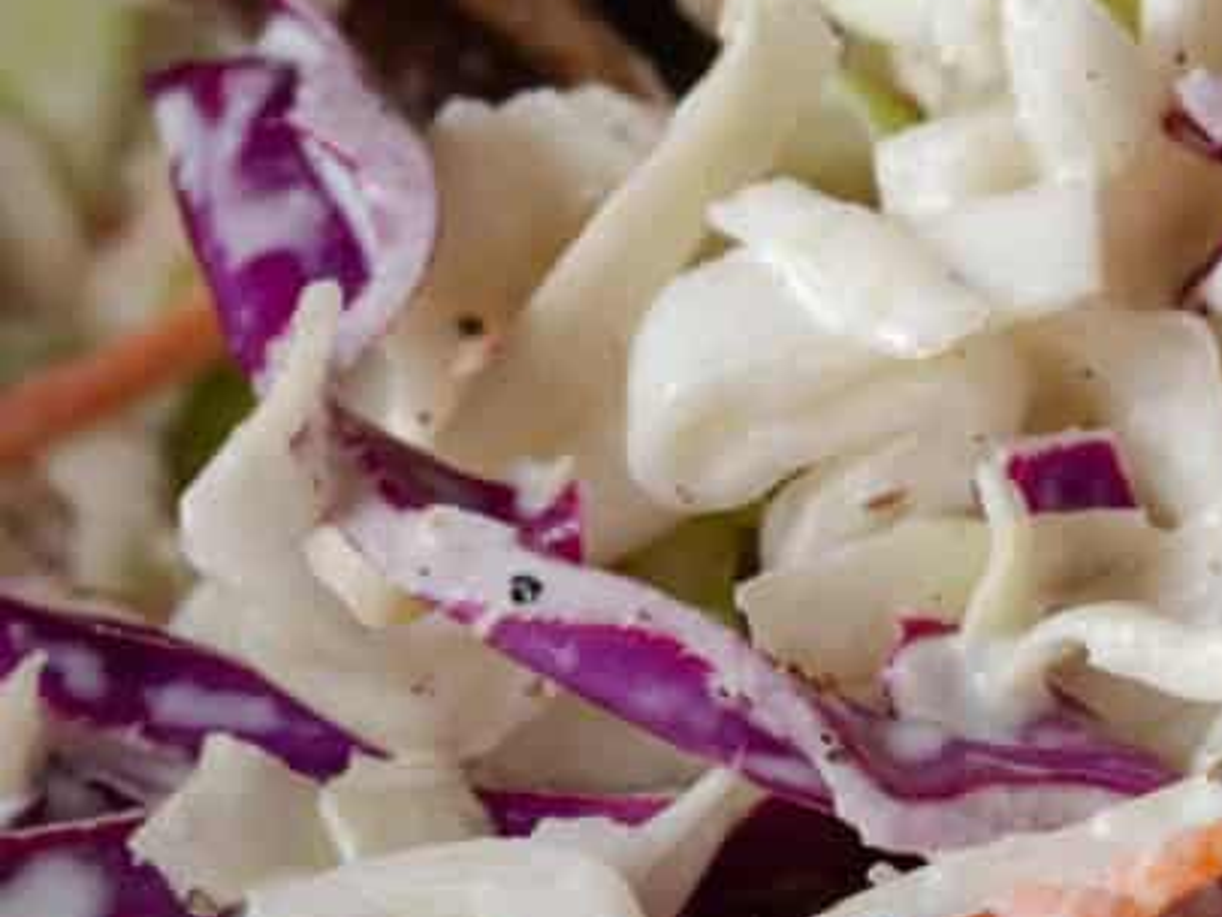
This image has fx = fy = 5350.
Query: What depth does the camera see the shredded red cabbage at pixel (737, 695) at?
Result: About 22.7 cm
